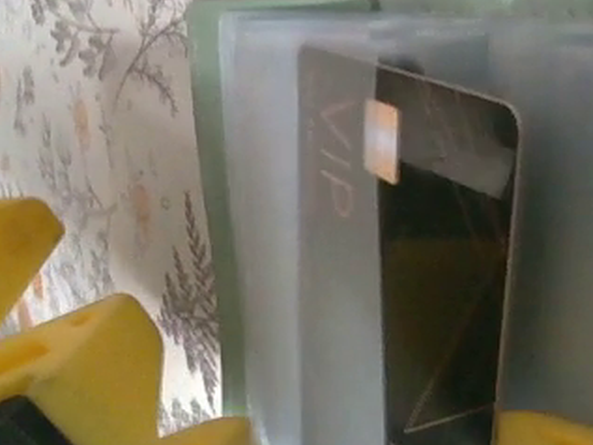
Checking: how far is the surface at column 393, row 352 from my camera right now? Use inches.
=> The surface at column 393, row 352 sits about 4.6 inches away.
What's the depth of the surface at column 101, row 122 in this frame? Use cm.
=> About 25.2 centimeters.
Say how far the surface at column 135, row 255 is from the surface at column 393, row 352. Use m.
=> My estimate is 0.144 meters.
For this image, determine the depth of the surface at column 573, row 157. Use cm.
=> The depth is 8.2 centimeters.
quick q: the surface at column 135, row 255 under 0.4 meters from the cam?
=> Yes.
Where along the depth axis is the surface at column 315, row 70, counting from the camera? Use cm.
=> The surface at column 315, row 70 sits about 12.3 centimeters away.
